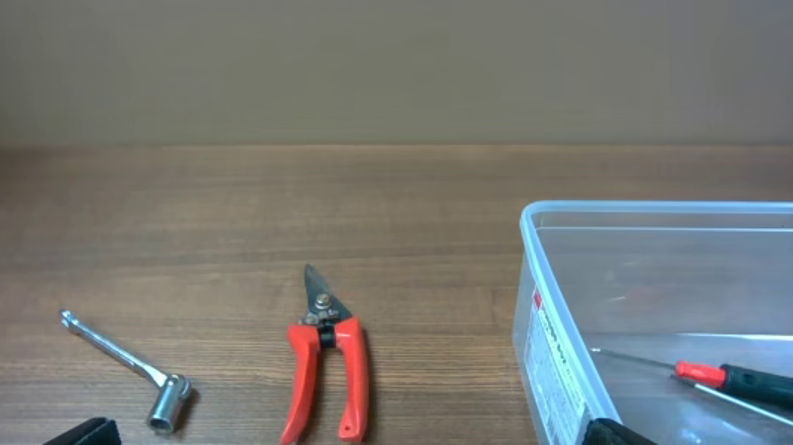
Please estimate how far the red pliers lies ahead of the gripper tips along its pointing axis. In millimeters, please. No need to be exact.
That'd be 216 mm.
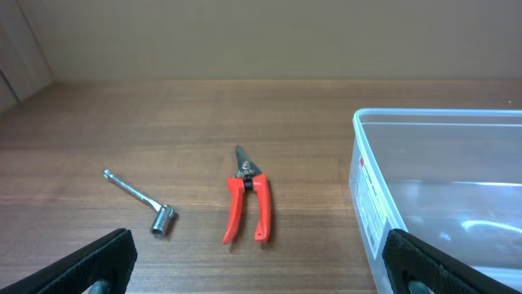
Please estimate how far the container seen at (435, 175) lies ahead of the gripper tips along its pointing axis. In millimeters, please. No need to be exact.
That'd be 208 mm.
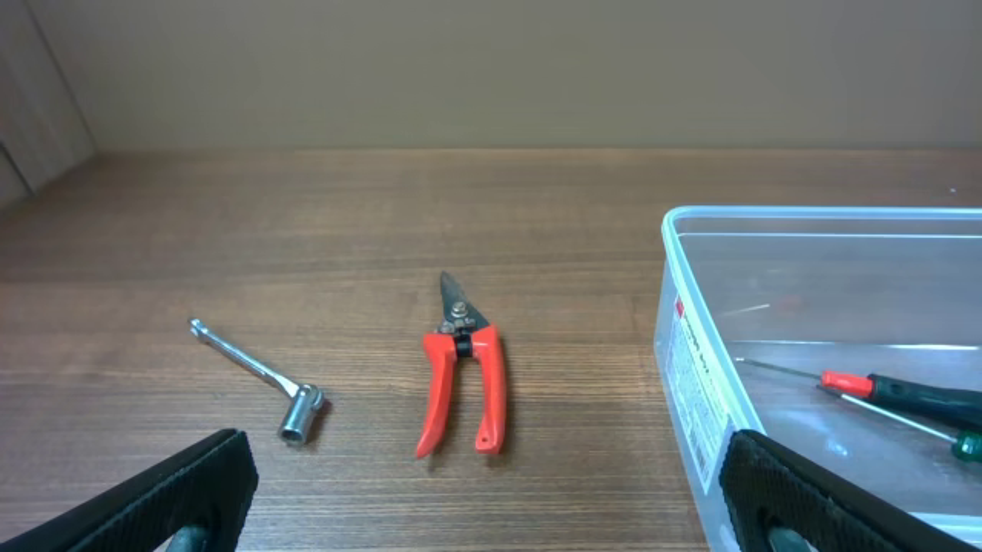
Please estimate how far the container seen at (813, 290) lies ahead of the gripper tips along its pointing axis. In millimeters, please. No need to be exact.
That'd be 204 mm.
